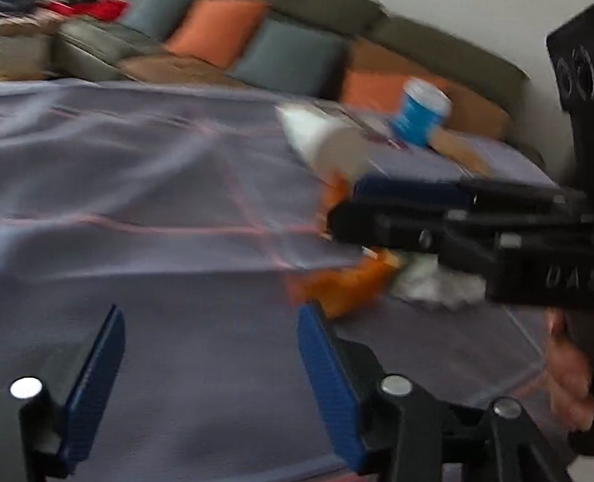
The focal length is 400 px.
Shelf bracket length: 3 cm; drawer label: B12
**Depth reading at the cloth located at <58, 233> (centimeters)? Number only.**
17.5

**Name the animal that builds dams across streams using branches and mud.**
The beaver

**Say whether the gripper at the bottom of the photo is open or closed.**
The gripper is open, with a wide gap between its two fingers.

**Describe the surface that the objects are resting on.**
They are on a surface covered with a greyish-purple cloth that has thin reddish lines.

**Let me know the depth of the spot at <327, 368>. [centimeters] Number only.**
9.3

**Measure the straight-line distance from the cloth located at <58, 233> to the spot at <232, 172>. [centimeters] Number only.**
14.2

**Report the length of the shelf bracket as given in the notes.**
The shelf bracket is 3 cm long.

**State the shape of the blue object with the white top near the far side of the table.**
Roughly cylindrical

